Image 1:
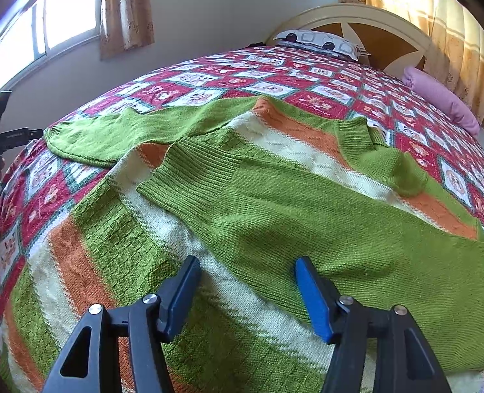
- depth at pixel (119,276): 0.104 m.
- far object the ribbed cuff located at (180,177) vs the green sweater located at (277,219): The ribbed cuff.
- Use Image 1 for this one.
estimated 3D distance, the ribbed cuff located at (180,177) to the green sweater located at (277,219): 0.085 m.
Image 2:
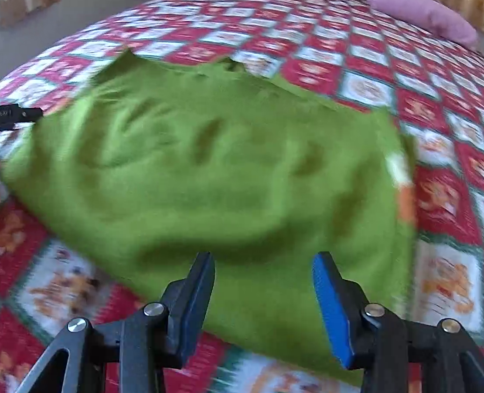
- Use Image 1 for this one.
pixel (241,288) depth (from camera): 0.103 m.
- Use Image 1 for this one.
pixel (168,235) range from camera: 0.125 m.
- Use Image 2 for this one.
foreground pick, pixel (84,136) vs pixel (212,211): Pixel (212,211).
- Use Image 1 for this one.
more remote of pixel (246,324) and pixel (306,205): Pixel (306,205).
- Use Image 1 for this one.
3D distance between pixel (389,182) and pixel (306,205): 0.096 m.
